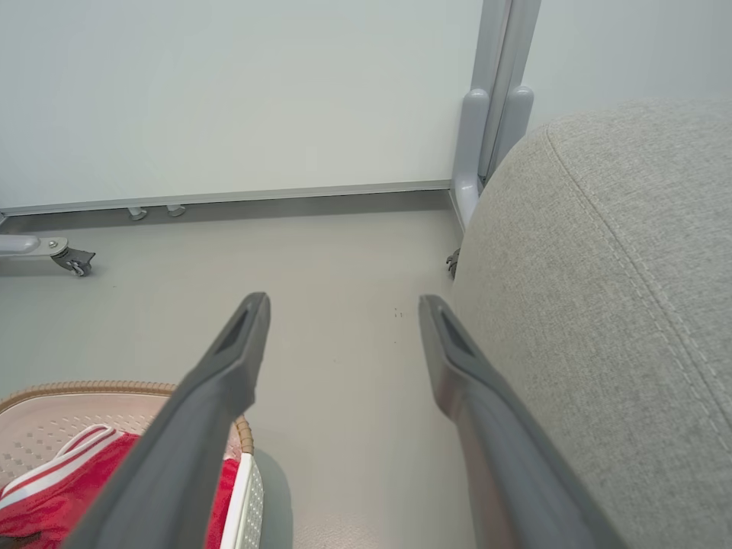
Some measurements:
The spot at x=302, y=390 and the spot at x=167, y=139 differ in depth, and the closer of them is the spot at x=302, y=390.
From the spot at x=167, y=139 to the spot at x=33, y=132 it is 23.8 centimetres.
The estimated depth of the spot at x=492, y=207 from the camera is 33.0 centimetres.
